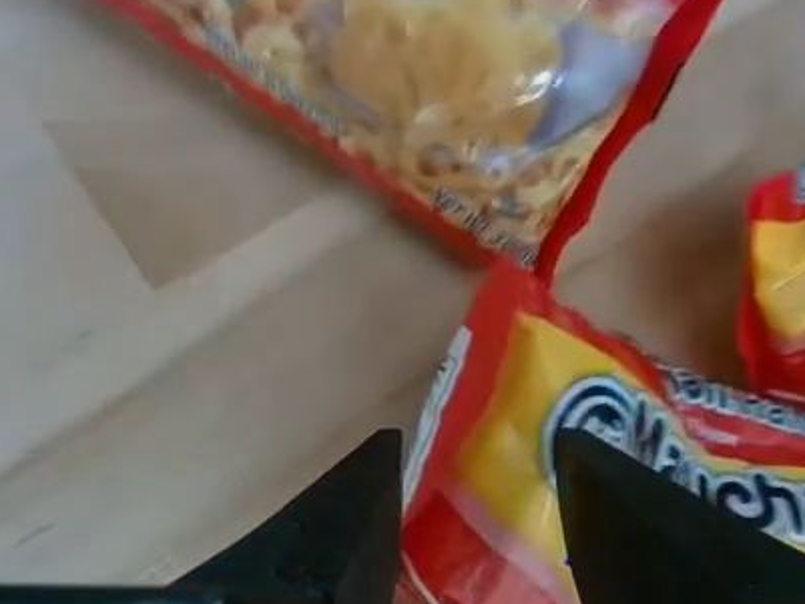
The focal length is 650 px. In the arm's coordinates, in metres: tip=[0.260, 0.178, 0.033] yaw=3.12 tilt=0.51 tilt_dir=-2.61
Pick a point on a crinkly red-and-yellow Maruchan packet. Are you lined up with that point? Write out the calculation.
Crinkly red-and-yellow Maruchan packet: at (737, 452)
Spot straight below the gripper: (464, 446)
Offset right in the picture ≈ 0.066 m
Offset up in the picture ≈ -0.009 m
Picture right, in the arm's axes = (cos(yaw), sin(yaw)) = (cos(3.12), sin(3.12)) = (-1.000, 0.022)
Picture up, in the arm's axes = (-sin(yaw), cos(yaw)) = (-0.022, -1.000)
Move = offset right × picture right + offset up × picture up = 0.066 × (-1.000, 0.022) + (-0.009) × (-0.022, -1.000) = (-0.066, 0.010) m
Target = tip + move = (0.260, 0.178) + (-0.066, 0.010) = (0.194, 0.188) m
Length of the move = √((-0.066)² + 0.010²) = 0.067 m
Lined up (within 0.02 m)? 0.067 ≥ 0.02, so no
